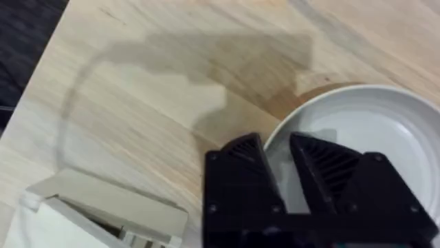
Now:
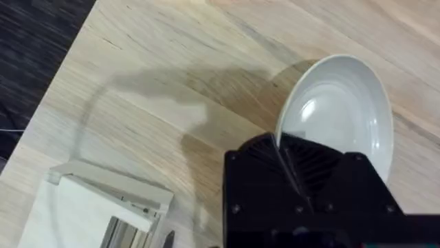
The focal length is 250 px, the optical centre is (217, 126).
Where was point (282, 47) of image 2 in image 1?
[343, 26]
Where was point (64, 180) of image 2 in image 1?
[45, 208]
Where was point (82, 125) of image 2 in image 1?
[76, 125]
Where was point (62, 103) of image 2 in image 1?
[49, 96]
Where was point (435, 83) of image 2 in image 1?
out of view
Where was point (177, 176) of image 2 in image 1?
[194, 193]
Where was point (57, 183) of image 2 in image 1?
[36, 210]
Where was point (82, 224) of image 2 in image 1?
out of view
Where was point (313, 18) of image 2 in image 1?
out of view
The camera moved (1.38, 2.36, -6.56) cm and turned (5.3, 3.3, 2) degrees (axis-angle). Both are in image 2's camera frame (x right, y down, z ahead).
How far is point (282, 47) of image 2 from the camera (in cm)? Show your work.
In image 1: (343, 26)
Lens distortion: small
Without the rotation = (343, 26) rotated by (-5.3, -3.3, -2) degrees = (319, 50)
Shift in x = 319 − 282 = 37 px
Pixels from centre = 319 − 217 = 102 px
Depth = (focal length × move right − pixels from centre × move ahead) ÷ shift = (250 × 1.38 − 102 × (-6.56)) ÷ 37 = (345 − (-669.12)) ÷ 37 = 1014.12 ÷ 37 = 27.4 cm
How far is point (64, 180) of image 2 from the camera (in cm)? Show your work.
In image 1: (45, 208)
Lens distortion: small
Without the rotation = (45, 208) rotated by (-5.3, -3.3, -2) degrees = (19, 246)
Shift in y = 246 − 180 = 66 px
Pixels from centre = 246 − 126 = 120 px
Depth = (focal length × move down − pixels from centre × move ahead) ÷ shift = (250 × 2.36 − 120 × (-6.56)) ÷ 66 = (590 − (-787.2)) ÷ 66 = 1377.2 ÷ 66 = 20.9 cm
